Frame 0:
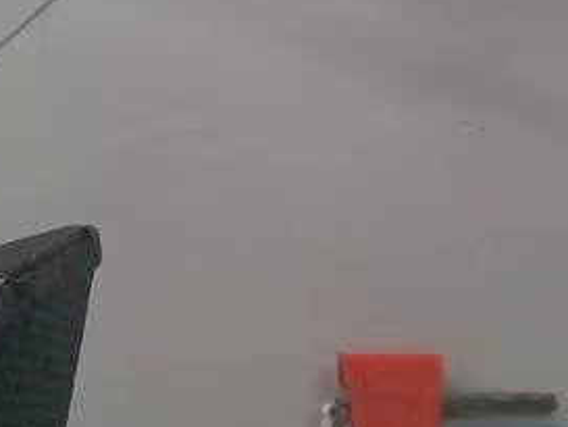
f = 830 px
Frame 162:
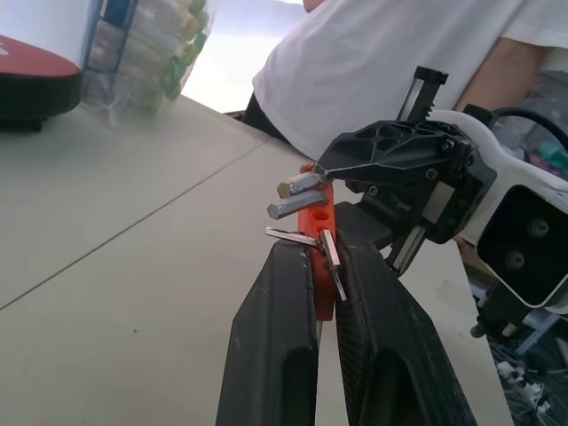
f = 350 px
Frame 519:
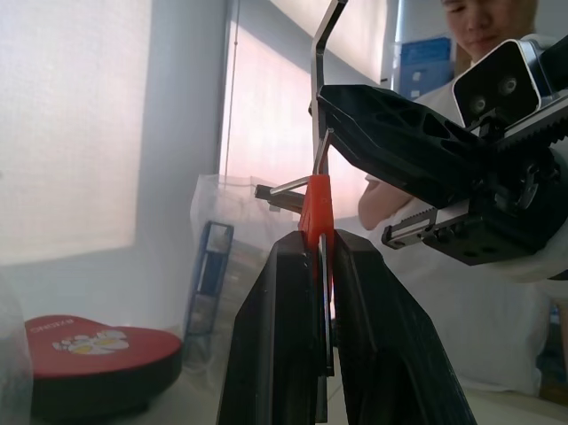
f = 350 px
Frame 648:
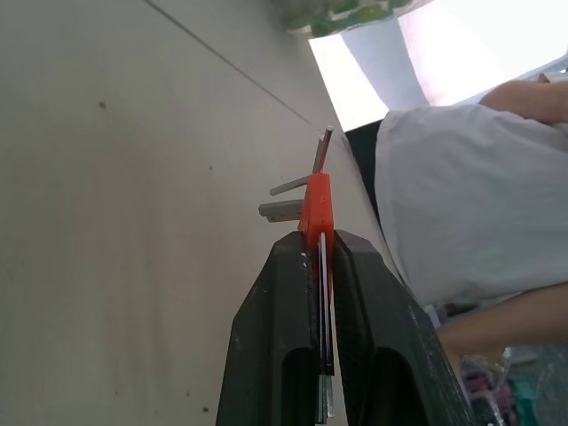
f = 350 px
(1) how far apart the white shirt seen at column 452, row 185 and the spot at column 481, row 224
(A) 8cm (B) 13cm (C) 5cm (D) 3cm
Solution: (A) 8cm
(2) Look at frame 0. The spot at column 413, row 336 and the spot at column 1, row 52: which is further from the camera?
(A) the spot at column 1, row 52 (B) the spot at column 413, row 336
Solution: (A) the spot at column 1, row 52
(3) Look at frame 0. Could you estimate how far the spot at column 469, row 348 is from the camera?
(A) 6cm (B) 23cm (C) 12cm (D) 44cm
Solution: (B) 23cm
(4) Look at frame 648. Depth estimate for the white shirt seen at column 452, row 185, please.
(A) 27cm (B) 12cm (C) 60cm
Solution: (C) 60cm
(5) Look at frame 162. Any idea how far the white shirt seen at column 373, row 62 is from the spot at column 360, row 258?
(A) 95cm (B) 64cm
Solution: (B) 64cm
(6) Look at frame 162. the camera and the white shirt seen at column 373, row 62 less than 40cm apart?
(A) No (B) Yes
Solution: (A) No
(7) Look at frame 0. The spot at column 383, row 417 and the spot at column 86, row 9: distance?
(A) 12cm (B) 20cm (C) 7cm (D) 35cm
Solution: (B) 20cm
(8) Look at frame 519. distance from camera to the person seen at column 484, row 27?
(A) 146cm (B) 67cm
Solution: (B) 67cm
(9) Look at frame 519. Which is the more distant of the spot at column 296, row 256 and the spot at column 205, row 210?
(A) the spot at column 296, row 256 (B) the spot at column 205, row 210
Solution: (B) the spot at column 205, row 210
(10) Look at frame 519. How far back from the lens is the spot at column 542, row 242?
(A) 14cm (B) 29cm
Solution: (A) 14cm
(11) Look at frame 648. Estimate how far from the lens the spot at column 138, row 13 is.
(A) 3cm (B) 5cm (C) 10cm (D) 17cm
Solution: (D) 17cm
